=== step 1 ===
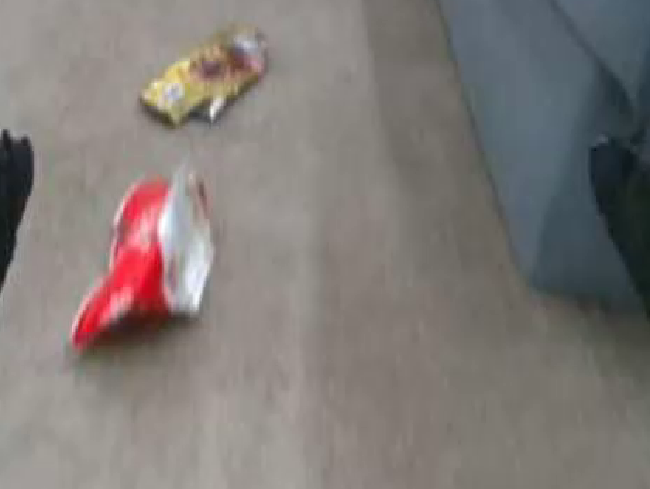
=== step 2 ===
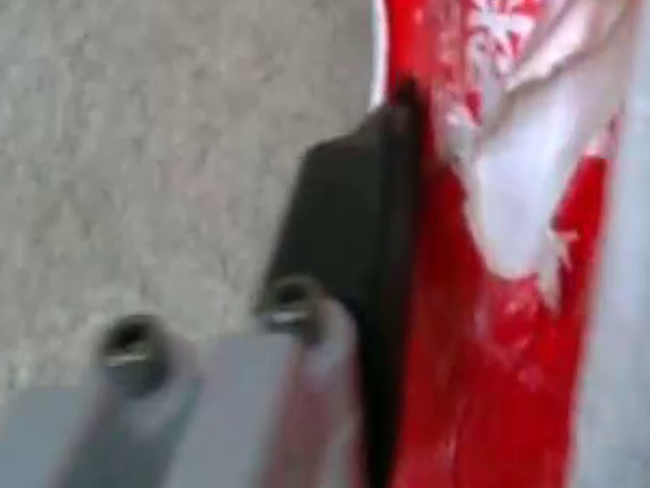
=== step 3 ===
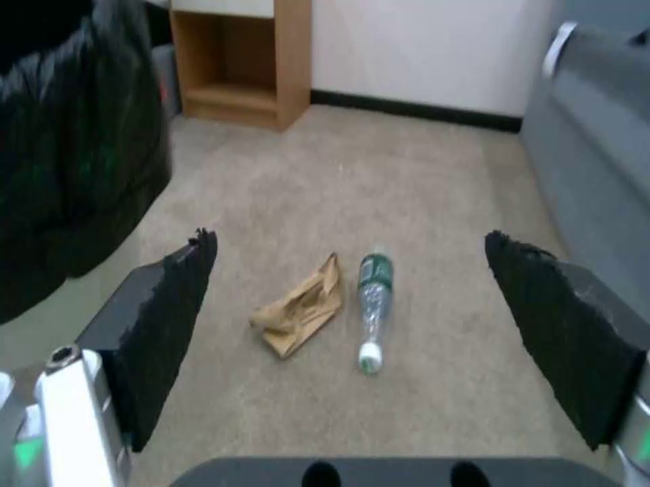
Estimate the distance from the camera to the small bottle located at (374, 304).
50.4cm
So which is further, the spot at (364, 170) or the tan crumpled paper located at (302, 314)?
the spot at (364, 170)
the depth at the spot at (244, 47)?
137.7cm
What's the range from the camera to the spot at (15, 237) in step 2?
18.8cm
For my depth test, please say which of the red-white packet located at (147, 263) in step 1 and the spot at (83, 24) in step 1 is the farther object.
the spot at (83, 24) in step 1
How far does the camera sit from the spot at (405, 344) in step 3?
51.3cm
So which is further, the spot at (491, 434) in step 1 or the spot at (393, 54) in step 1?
the spot at (393, 54) in step 1
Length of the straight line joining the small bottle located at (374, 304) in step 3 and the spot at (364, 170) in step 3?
50.7cm
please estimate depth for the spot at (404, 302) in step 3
58.1cm
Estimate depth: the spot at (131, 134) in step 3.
27.9cm
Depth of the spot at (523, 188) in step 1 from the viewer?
65.9cm
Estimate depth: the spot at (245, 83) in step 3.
133.8cm
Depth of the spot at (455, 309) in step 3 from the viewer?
57.1cm
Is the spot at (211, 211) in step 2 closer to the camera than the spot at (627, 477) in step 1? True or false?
true
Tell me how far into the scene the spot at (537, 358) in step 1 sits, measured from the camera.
59.7cm
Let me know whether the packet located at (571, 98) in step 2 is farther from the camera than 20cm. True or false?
false
